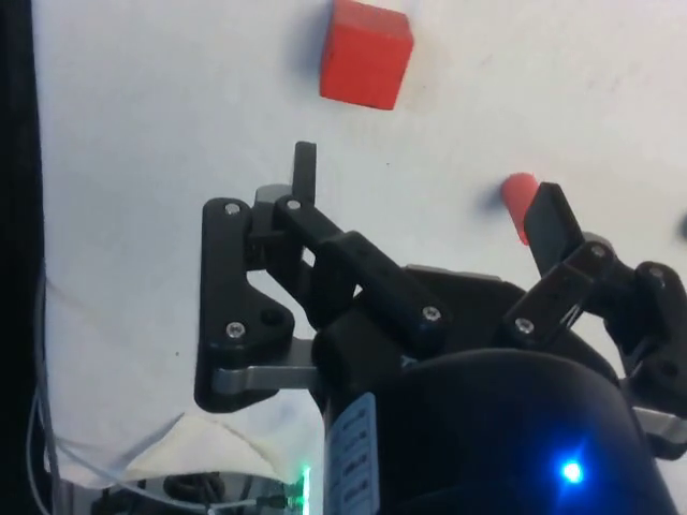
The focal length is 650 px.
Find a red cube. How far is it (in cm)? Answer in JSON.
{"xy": [367, 53], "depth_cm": 41.0}
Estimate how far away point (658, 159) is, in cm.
52.2
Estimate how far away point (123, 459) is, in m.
0.74
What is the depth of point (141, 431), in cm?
71.4
